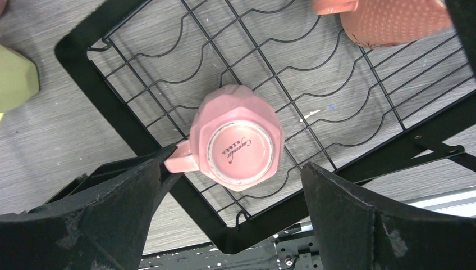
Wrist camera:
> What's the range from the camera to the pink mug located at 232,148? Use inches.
6.7 in
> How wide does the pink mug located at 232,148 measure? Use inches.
2.9 in
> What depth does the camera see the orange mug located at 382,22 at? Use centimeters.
19.2 cm
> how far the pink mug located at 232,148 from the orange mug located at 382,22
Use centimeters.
15.7 cm
